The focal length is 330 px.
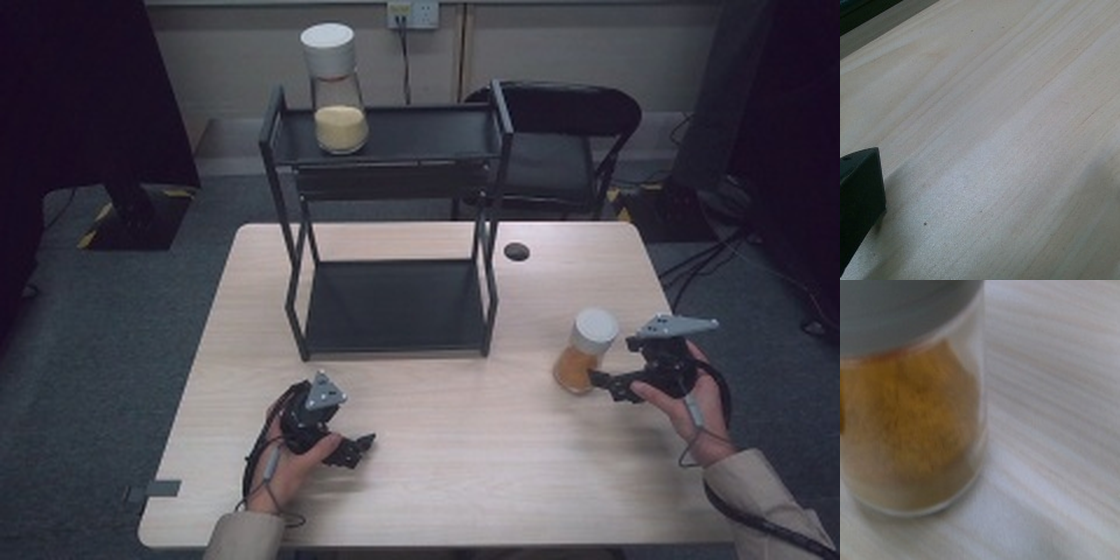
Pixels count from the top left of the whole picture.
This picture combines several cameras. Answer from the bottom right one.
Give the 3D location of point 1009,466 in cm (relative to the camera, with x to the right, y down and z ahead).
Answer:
(1.3, 2.2, 16.2)

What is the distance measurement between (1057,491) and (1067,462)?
16 millimetres

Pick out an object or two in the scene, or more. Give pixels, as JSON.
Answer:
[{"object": "jar", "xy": [902, 410]}]

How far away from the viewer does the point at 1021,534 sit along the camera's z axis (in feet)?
0.476

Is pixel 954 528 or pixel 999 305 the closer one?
pixel 954 528

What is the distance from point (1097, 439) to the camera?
17.2 cm

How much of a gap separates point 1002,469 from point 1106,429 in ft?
0.188

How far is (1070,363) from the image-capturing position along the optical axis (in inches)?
7.69

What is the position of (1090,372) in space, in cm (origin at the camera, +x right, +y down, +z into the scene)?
(6.1, -2.7, 19.3)

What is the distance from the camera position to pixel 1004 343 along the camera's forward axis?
0.654ft

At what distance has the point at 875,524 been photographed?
5.82 inches

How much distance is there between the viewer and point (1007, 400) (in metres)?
0.180

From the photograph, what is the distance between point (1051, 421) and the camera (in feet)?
0.574

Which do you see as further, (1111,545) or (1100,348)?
(1100,348)

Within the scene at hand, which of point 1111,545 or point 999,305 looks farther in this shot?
point 999,305

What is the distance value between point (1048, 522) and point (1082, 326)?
124mm

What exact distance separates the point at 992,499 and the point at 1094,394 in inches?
3.21

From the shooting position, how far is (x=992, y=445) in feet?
0.547
